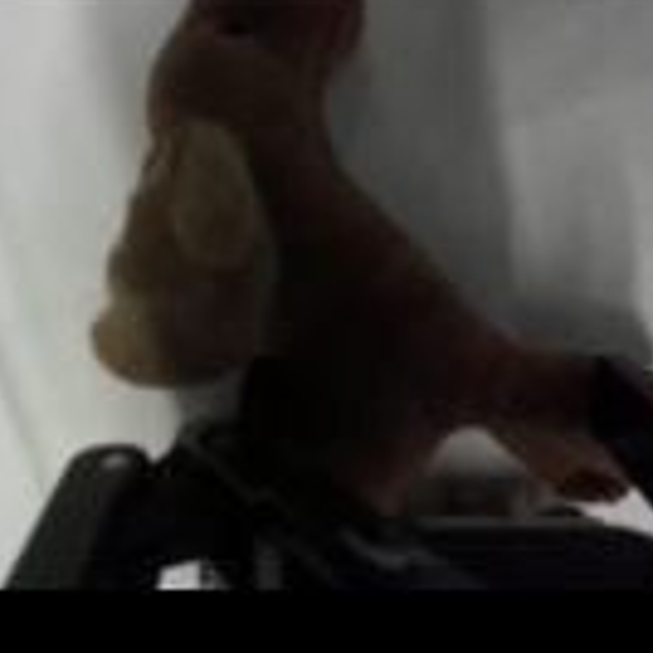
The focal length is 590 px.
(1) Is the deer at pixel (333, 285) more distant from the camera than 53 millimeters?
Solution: yes
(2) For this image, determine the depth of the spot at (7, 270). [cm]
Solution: 18.1 centimeters
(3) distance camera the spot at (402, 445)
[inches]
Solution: 5.5 inches
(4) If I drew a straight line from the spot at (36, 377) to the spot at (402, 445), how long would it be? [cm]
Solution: 12.4 centimeters
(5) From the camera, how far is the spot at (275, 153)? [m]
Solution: 0.120 meters
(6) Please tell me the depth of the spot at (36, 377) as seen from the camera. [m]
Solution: 0.193 meters
